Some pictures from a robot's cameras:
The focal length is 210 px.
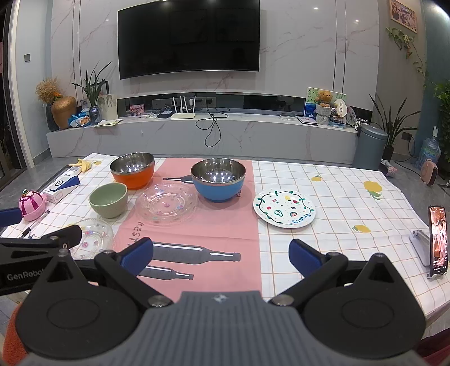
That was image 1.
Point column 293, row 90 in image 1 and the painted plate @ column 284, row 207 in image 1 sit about one hundred forty-eight centimetres from each other.
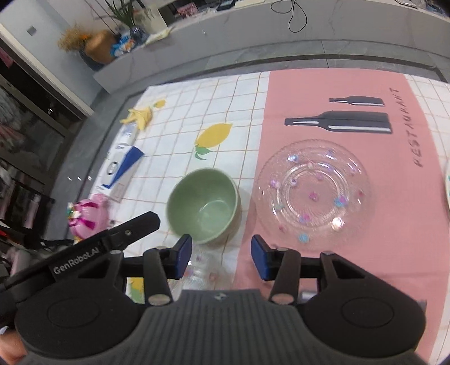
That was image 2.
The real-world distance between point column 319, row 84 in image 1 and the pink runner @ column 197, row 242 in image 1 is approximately one hundred seventy-three centimetres.
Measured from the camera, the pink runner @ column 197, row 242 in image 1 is thirty-eight centimetres away.
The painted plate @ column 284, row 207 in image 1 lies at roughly forty-six centimetres from the camera.
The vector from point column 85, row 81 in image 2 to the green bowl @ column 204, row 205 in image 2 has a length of two hundred twenty-five centimetres.
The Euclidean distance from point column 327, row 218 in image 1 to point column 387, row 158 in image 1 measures one hundred sixty-eight centimetres.
